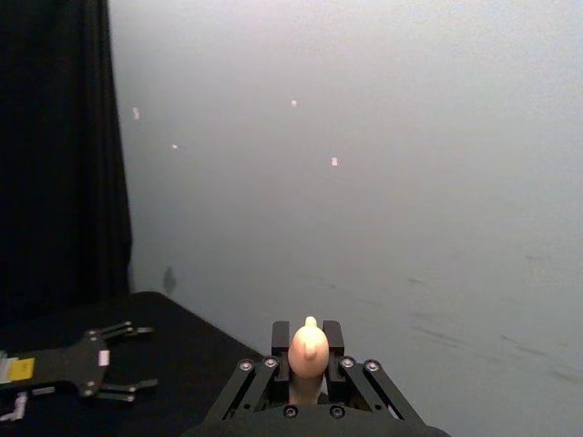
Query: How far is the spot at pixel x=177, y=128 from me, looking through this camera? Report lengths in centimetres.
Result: 77.2 cm.
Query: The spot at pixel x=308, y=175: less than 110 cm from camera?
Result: Yep.
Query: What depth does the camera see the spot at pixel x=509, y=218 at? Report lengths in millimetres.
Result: 363 mm.
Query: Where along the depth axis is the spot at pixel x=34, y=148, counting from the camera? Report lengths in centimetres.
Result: 86.8 cm.
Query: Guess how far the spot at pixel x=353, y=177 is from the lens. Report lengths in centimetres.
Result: 48.5 cm.
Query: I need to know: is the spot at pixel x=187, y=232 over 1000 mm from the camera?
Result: Nope.
